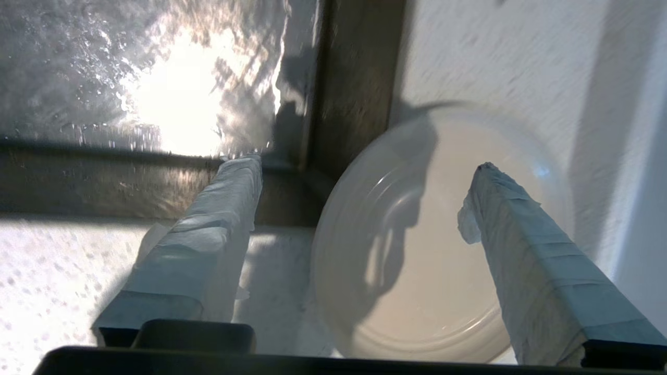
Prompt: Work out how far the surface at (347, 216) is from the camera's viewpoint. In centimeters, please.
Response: 22.2 centimeters

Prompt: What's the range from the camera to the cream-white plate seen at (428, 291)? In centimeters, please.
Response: 25.7 centimeters

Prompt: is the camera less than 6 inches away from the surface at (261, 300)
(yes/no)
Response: no

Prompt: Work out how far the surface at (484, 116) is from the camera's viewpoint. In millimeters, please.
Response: 234 millimeters

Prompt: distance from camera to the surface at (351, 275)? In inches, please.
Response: 9.2 inches

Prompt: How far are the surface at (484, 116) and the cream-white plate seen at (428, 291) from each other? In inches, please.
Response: 5.3 inches

